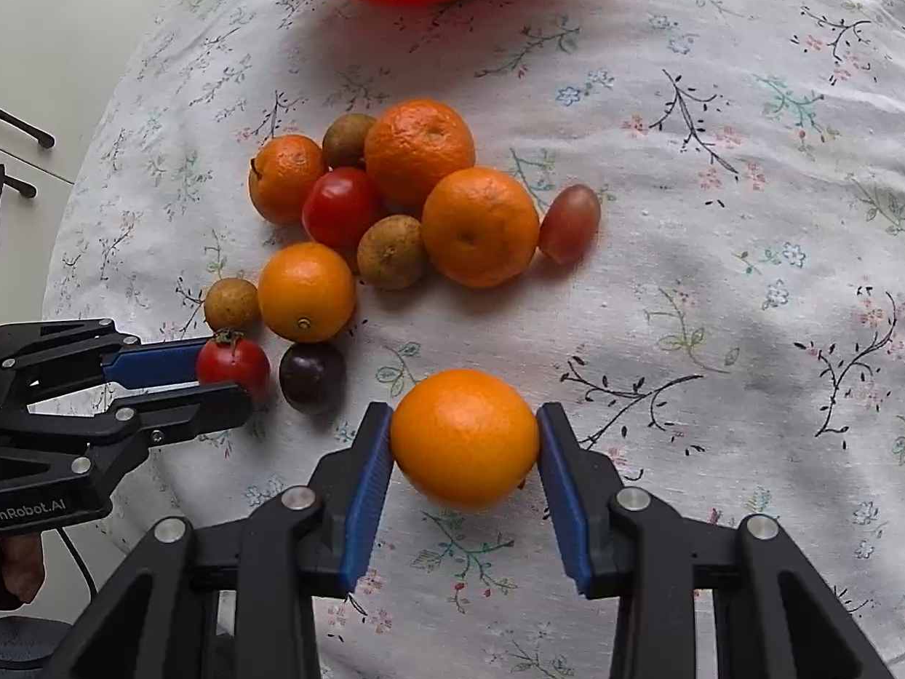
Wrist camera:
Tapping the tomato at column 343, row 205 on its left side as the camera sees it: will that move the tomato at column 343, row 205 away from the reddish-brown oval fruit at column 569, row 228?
no
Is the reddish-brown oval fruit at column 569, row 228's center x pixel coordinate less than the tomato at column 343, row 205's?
no
